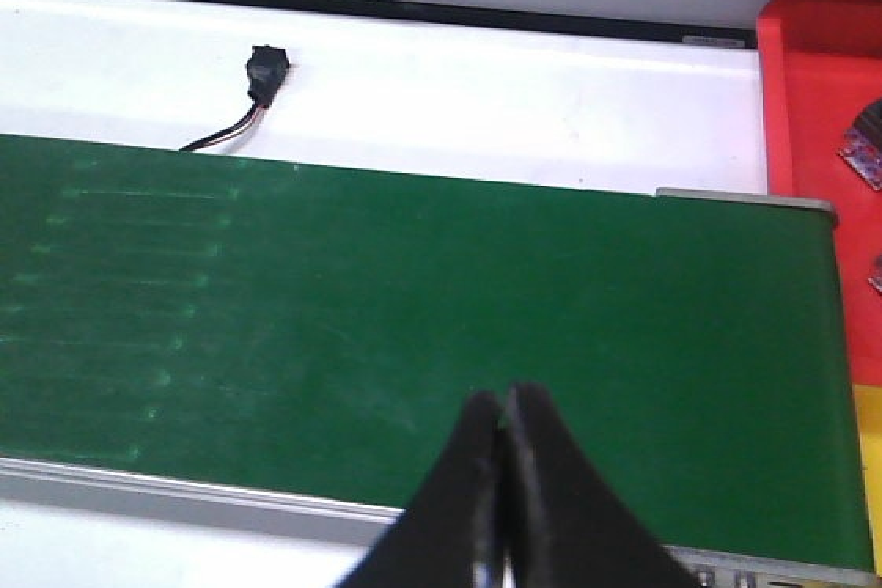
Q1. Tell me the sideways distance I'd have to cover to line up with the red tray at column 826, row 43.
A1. right: 19.1 centimeters

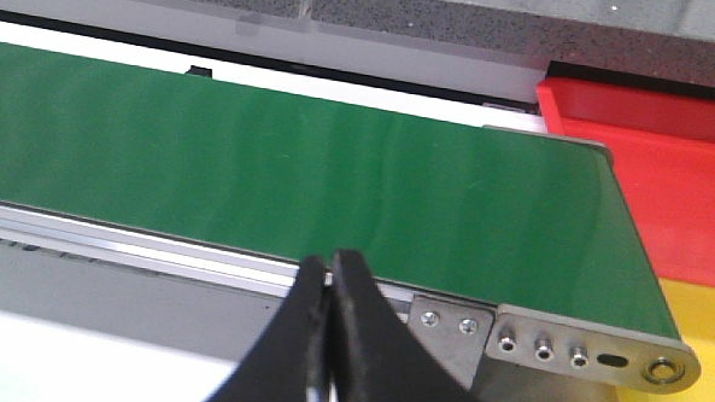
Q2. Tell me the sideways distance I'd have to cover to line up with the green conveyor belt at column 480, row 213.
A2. right: 7.3 centimeters

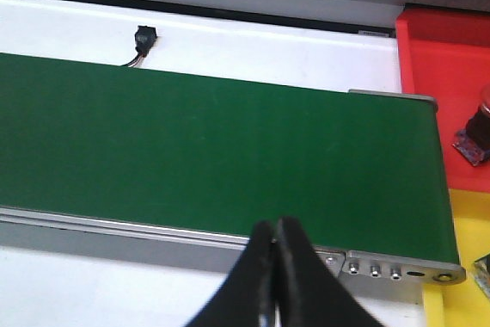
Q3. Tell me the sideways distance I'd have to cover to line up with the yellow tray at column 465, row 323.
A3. right: 14.2 centimeters

